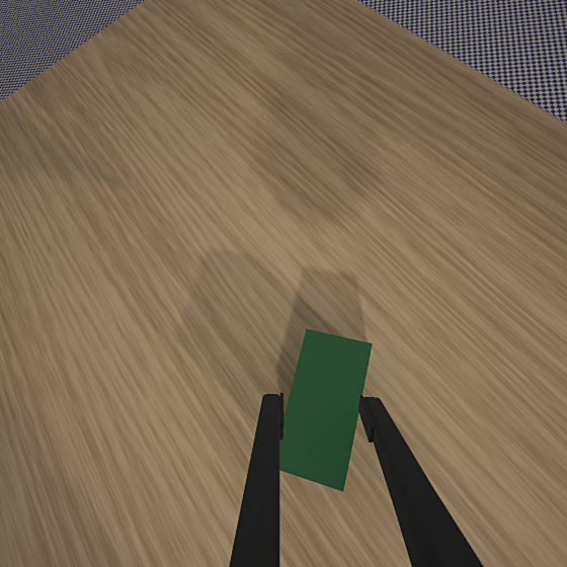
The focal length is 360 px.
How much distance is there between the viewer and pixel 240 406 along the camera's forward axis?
28.2cm

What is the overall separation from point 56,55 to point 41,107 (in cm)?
200.3

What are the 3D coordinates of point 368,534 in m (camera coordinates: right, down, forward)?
(0.056, 0.165, 0.238)

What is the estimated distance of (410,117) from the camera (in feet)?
1.134

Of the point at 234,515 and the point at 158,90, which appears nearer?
the point at 234,515

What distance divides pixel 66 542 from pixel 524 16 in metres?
2.022

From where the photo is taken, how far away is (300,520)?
0.248m

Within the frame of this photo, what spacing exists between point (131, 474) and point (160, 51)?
1.559ft

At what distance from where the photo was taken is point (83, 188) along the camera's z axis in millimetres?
397

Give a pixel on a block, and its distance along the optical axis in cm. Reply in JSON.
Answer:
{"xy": [324, 408], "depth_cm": 21.4}

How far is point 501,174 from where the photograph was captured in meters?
0.307

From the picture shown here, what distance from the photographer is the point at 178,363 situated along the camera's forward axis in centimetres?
30.5

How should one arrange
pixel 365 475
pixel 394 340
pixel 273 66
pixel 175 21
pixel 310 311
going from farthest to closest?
pixel 175 21
pixel 273 66
pixel 310 311
pixel 394 340
pixel 365 475

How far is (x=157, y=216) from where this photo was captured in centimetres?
36.4

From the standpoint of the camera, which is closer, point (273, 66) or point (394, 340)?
point (394, 340)

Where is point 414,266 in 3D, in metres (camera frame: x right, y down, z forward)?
(0.107, -0.014, 0.294)

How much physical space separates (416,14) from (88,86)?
63.59 inches

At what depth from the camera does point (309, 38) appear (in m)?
0.410
